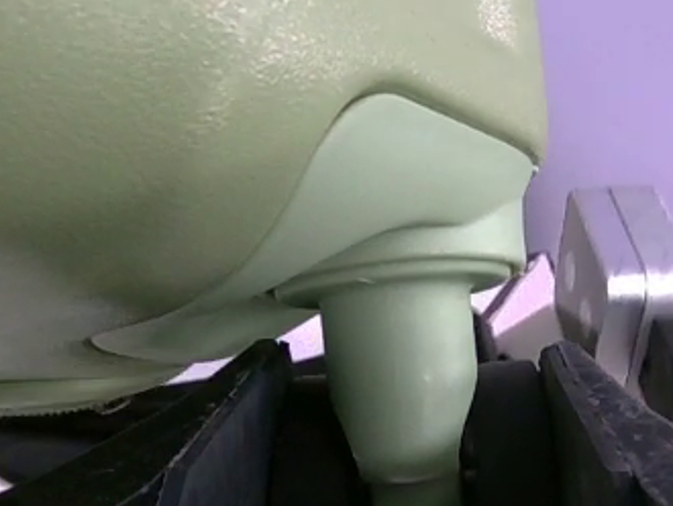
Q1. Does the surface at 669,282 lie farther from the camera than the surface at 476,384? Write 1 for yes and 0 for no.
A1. 1

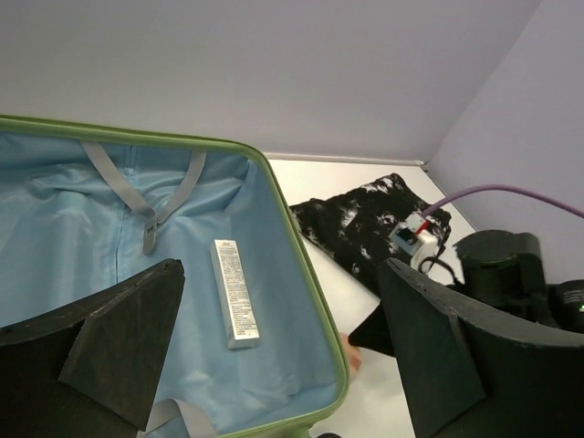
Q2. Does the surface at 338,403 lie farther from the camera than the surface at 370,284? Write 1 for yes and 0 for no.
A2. 0

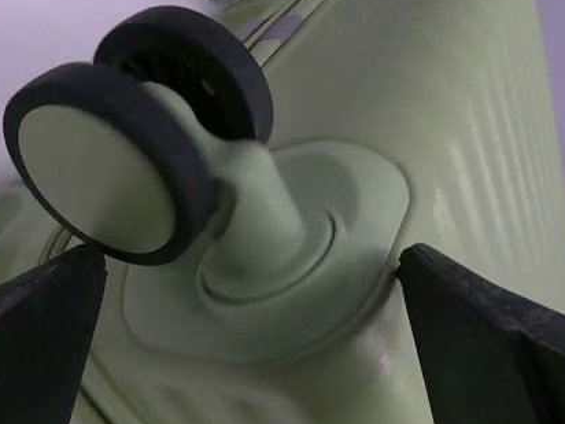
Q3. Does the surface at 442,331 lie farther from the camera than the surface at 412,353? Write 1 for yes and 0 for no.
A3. 0

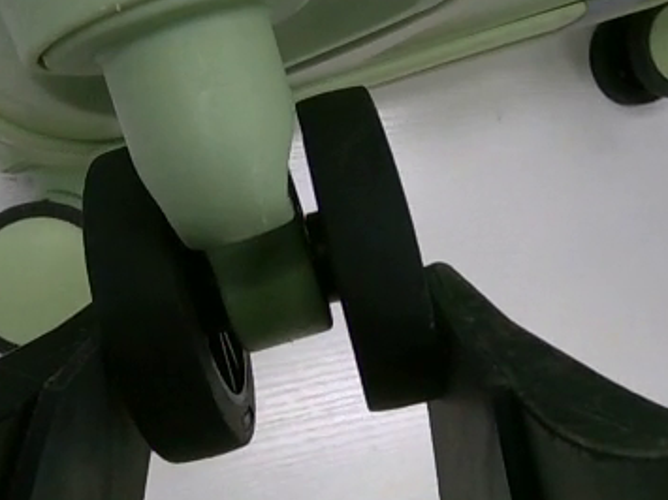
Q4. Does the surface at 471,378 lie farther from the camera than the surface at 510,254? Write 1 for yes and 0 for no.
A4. 0

